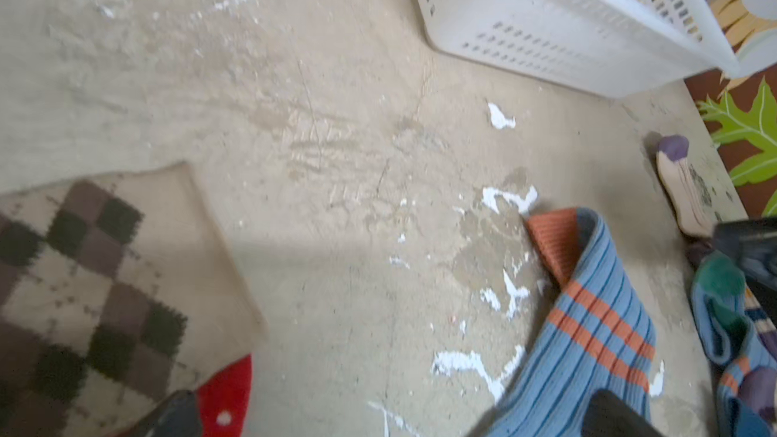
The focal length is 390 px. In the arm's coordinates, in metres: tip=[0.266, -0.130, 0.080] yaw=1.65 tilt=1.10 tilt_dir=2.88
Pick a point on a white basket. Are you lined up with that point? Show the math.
White basket: at (544, 10)
Where the gripper would land if lowered vertically: (292, 423)
Gap right in the image ≈ 0.097 m
Gap up in the image ≈ 0.201 m
Image right, in the arm's axes = (cos(yaw), sin(yaw)) = (cos(1.65), sin(1.65)) = (-0.079, 0.997)
Image up, in the arm's axes = (-sin(yaw), cos(yaw)) = (-0.997, -0.079)
Move = gap right * image right + gap up * image up = 0.097 * (-0.079, 0.997) + 0.201 * (-0.997, -0.079) = (-0.208, 0.081) m
Target = tip + move = (0.266, -0.130) + (-0.208, 0.081) = (0.058, -0.049) m
Length of the move = sqrt((-0.208)^2 + 0.081^2) = 0.223 m
Lined up (within 0.02 m)? 0.223 >= 0.02, so no
